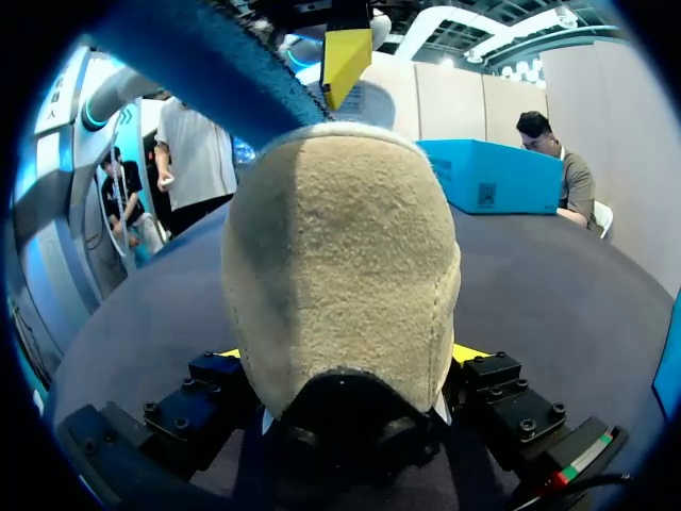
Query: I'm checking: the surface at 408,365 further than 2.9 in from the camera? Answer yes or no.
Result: No
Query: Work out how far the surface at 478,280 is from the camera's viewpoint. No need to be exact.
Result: 19 cm
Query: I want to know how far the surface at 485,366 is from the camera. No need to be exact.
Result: 7 cm
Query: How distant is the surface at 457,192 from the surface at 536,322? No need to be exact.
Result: 34 cm
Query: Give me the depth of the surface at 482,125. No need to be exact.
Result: 184 cm
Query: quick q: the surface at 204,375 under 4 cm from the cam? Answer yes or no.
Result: No
